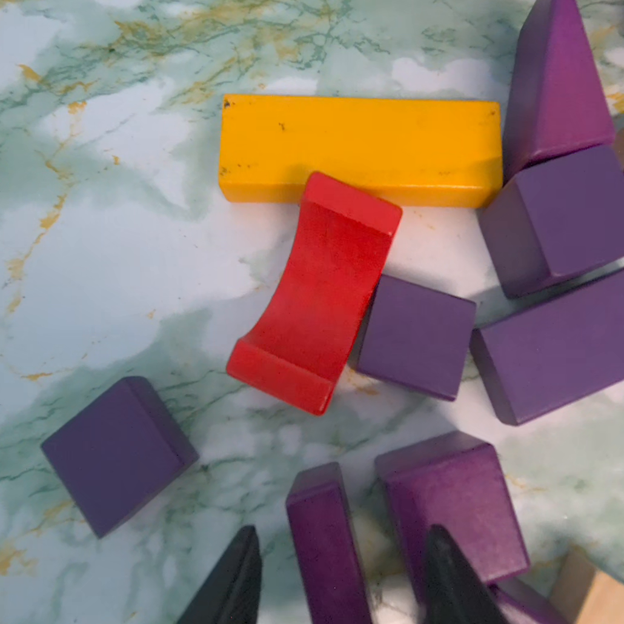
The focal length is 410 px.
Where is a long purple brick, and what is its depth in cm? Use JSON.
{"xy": [316, 501], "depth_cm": 10.2}
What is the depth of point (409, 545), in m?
0.101
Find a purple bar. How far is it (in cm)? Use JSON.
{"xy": [445, 486], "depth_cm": 10.3}
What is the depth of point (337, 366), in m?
0.116
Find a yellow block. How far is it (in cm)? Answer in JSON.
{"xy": [413, 151], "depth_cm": 13.1}
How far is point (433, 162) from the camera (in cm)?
13.1
